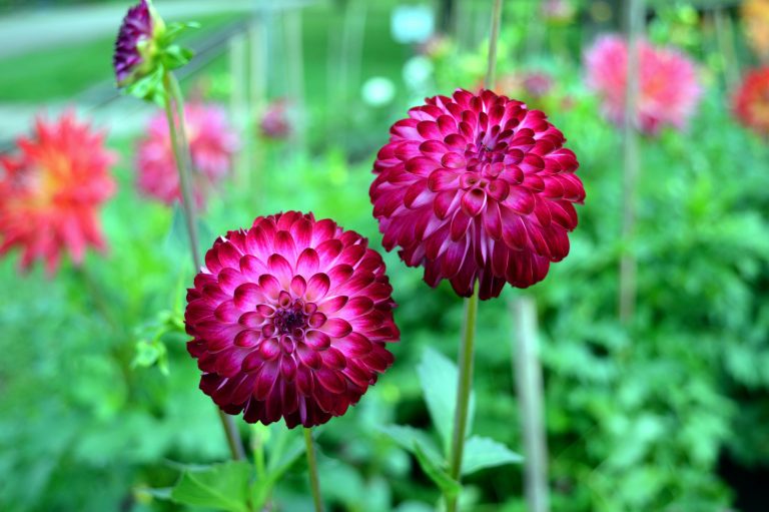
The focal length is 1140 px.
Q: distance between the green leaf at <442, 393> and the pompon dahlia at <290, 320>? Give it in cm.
14.5 centimetres
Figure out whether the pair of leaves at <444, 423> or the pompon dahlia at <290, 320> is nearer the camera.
The pompon dahlia
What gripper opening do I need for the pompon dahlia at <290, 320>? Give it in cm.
9.0 centimetres
